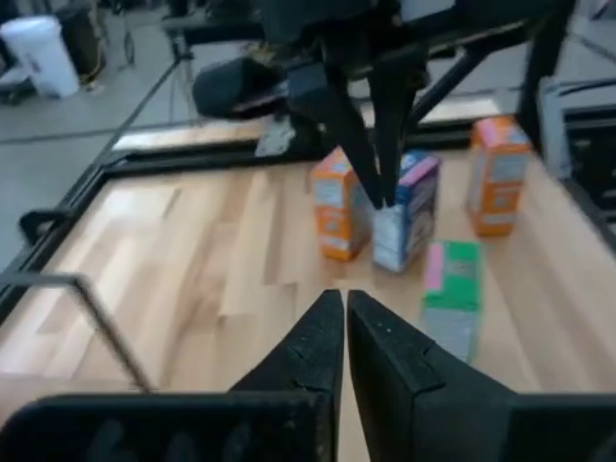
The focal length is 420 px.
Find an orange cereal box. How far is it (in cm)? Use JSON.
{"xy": [501, 145], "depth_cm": 44.8}
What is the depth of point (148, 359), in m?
0.43
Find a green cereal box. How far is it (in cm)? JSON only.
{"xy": [452, 299], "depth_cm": 29.5}
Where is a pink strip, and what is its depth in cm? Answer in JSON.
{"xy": [433, 277], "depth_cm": 31.3}
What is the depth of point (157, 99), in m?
3.47
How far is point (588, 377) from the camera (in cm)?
36.4
